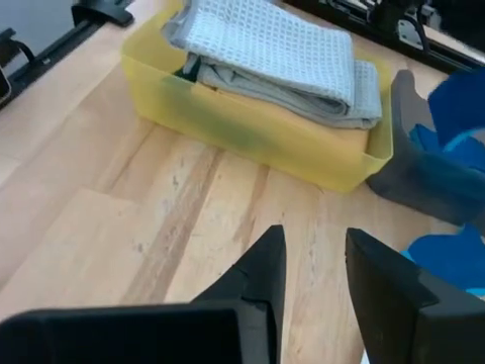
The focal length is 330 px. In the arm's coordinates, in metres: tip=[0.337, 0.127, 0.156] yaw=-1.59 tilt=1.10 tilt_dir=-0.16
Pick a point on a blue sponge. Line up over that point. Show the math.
Blue sponge: at (455, 257)
Where the gripper would land: (240, 355)
Offset right in the image ≈ 0.203 m
Offset up in the image ≈ 0.101 m
Image right, in the arm's axes = (cos(yaw), sin(yaw)) = (cos(-1.59), sin(-1.59)) = (-0.019, -1.000)
Image up, in the arm's axes = (-sin(yaw), cos(yaw)) = (1.000, -0.019)
Move = offset right × image right + offset up × image up = 0.203 × (-0.019, -1.000) + 0.101 × (1.000, -0.019) = (0.097, -0.205) m
New position = tip + move = (0.337, 0.127) + (0.097, -0.205) = (0.434, -0.078) m
Distance to move = √(0.097² + (-0.205)²) = 0.227 m
Lined up before the move (within 0.02 m)? 0.227 ≥ 0.02, so no
